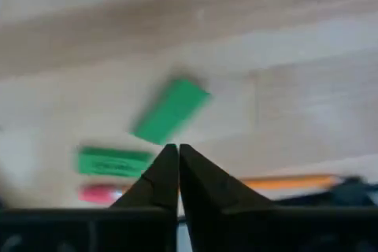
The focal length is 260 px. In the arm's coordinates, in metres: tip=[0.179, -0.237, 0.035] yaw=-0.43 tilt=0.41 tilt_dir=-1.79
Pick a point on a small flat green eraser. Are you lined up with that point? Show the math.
Small flat green eraser: pixel (112, 161)
Spot straight below the gripper: (167, 96)
Gap right in the image ≈ -0.035 m
Gap up in the image ≈ -0.051 m
Image right, in the arm's axes = (cos(yaw), sin(yaw)) = (cos(-0.43), sin(-0.43)) = (0.909, -0.417)
Image up, in the arm's axes = (-sin(yaw), cos(yaw)) = (0.417, 0.909)
Move = gap right · image right + gap up · image up = -0.035 · (0.909, -0.417) + (-0.051) · (0.417, 0.909) = (-0.053, -0.032) m
Target = tip + move = (0.179, -0.237) + (-0.053, -0.032) = (0.126, -0.269) m
Length of the move = √((-0.053)² + (-0.032)²) = 0.062 m
Lined up (within 0.02 m)? 0.062 ≥ 0.02, so no
